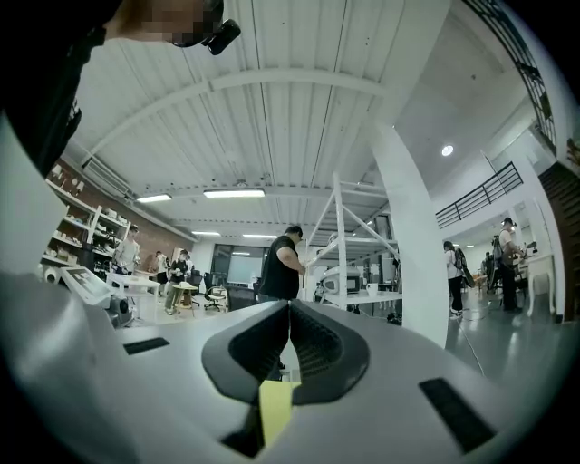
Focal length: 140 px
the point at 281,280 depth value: 1.25 m
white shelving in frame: true
